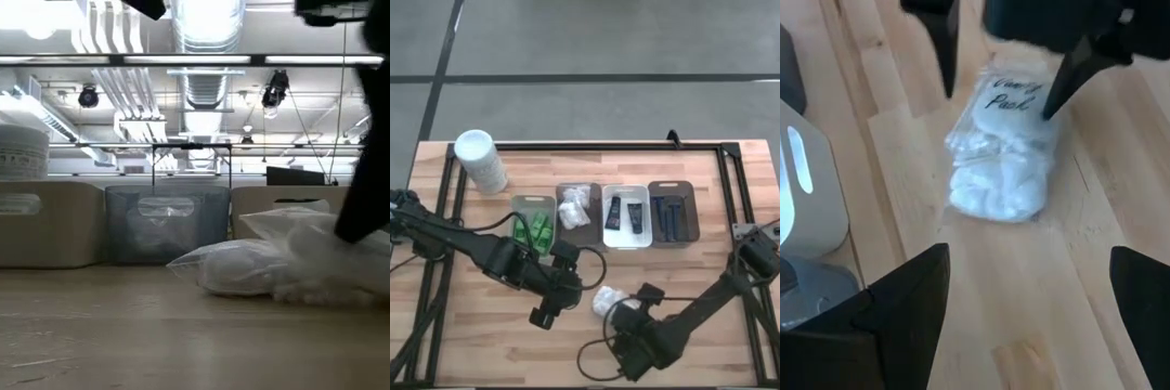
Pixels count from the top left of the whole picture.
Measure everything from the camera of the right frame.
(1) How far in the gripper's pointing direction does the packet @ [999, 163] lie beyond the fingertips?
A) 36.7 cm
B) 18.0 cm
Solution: B) 18.0 cm
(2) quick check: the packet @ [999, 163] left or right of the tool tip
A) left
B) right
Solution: A) left
